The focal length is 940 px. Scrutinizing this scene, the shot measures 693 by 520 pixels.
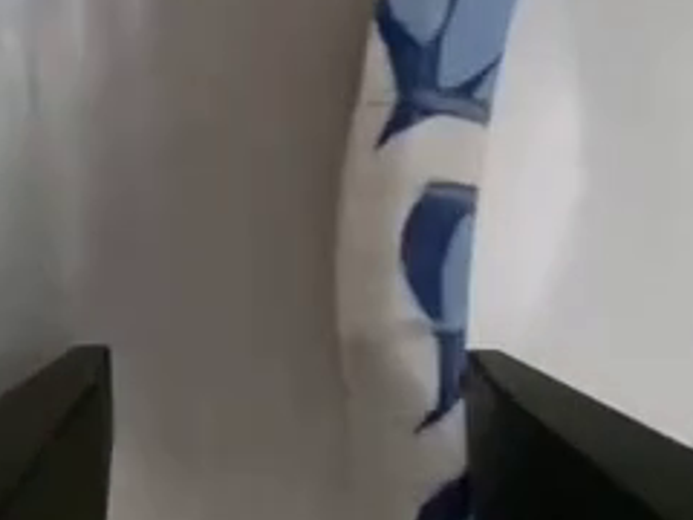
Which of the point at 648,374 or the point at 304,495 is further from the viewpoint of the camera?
the point at 648,374

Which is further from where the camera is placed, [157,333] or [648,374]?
[648,374]

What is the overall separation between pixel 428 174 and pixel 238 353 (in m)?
0.045

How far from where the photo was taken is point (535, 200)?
16.6cm

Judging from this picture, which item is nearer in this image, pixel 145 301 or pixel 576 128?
pixel 145 301

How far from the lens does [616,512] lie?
77 millimetres

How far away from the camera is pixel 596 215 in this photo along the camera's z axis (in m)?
0.180

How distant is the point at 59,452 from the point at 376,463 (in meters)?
0.033

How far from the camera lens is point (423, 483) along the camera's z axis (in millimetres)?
97

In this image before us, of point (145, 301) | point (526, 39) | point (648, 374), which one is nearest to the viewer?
point (145, 301)

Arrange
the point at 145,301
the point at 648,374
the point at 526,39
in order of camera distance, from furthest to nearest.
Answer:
the point at 648,374 → the point at 526,39 → the point at 145,301

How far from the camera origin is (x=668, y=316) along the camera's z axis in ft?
0.664

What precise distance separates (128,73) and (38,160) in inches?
0.62

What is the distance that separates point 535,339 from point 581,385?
0.061 ft

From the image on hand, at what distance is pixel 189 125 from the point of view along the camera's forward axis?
115 millimetres

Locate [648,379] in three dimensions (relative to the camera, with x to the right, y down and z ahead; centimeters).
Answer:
(5.9, 2.4, 20.0)

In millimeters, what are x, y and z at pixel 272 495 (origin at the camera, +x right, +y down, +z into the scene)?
(-11, 33, 133)

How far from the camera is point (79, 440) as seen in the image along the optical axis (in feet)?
0.282

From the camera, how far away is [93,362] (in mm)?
98

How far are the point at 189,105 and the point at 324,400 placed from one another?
0.161 feet

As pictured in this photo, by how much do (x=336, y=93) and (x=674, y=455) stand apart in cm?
7.0

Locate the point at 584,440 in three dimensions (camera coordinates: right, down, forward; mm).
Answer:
(20, 15, 84)

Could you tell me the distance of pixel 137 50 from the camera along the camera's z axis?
10.8 centimetres
